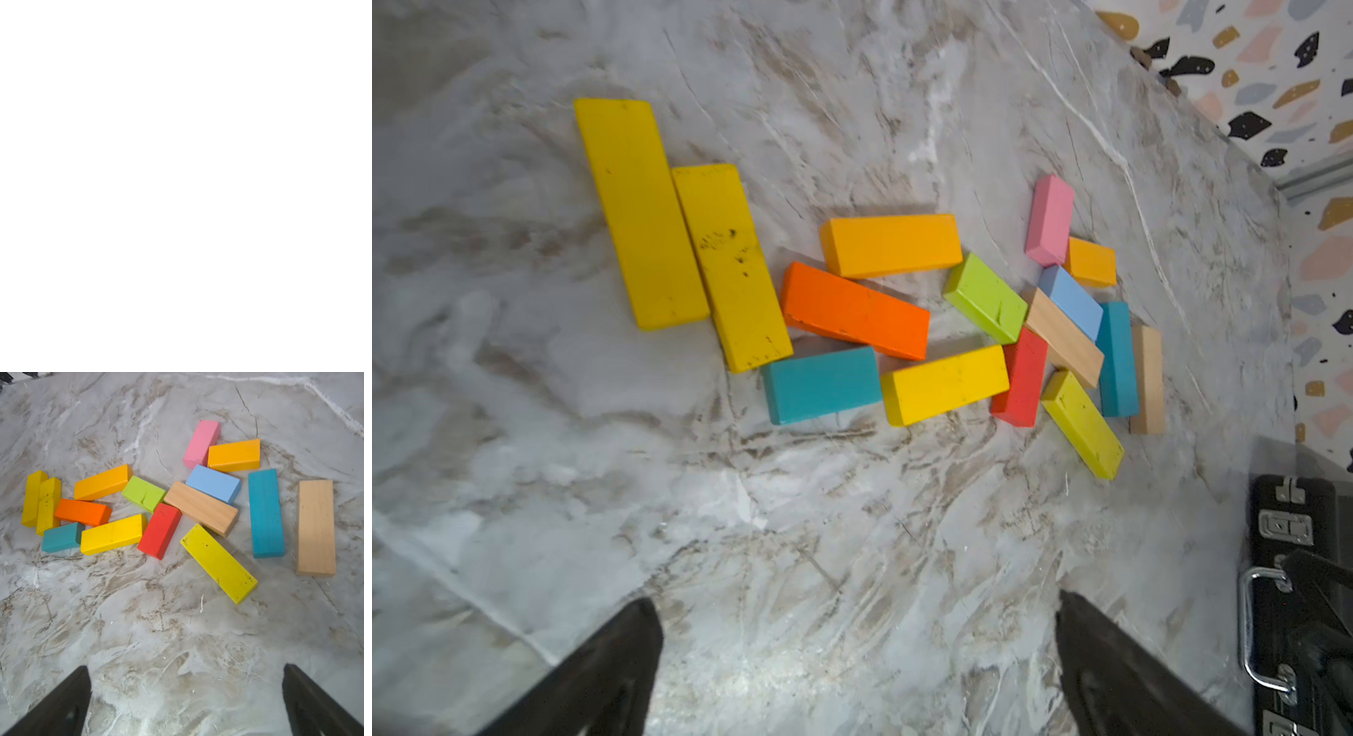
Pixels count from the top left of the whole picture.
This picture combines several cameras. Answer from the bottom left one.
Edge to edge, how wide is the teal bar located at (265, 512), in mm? 29
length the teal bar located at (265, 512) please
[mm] 90
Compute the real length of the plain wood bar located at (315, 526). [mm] 90
